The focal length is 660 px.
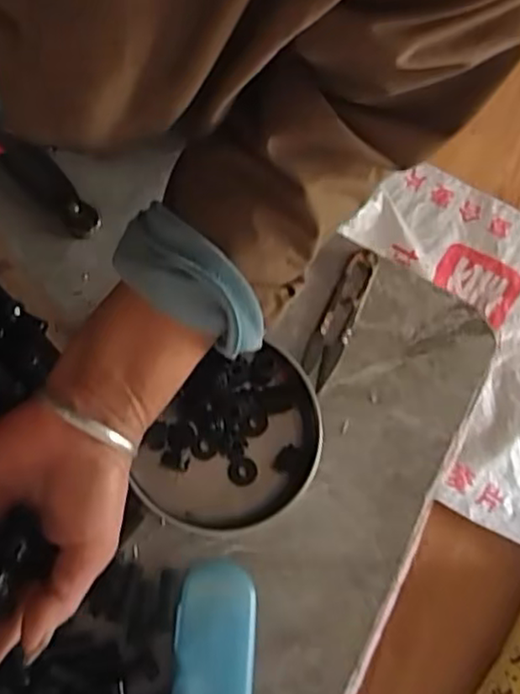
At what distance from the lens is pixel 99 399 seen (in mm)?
317

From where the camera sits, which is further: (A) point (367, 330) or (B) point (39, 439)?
(A) point (367, 330)

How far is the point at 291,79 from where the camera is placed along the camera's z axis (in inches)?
10.68

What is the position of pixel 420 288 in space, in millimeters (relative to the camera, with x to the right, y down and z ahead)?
(121, -49, 545)

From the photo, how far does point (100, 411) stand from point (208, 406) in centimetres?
17.0

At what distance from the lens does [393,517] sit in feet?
1.634

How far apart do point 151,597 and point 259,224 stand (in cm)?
27.6

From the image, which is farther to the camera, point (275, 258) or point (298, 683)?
point (298, 683)

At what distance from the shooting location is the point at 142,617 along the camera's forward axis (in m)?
0.442

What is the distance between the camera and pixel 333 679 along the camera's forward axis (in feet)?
1.531

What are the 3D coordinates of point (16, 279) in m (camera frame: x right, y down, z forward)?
(-0.187, -0.052, 0.474)

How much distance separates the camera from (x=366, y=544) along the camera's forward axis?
491mm

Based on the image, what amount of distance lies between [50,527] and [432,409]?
0.309 metres

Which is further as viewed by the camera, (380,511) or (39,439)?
(380,511)

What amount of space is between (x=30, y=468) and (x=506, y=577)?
3.972 feet

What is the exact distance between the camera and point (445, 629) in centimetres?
131.7

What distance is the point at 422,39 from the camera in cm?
23.2

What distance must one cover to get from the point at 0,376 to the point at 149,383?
0.513 ft

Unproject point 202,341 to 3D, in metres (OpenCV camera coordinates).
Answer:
(-0.031, -0.004, 0.331)

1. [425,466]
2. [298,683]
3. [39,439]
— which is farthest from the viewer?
[425,466]

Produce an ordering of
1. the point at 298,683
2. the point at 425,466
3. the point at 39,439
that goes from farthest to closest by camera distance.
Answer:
the point at 425,466, the point at 298,683, the point at 39,439

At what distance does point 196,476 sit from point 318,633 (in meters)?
0.129

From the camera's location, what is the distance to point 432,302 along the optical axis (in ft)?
1.781
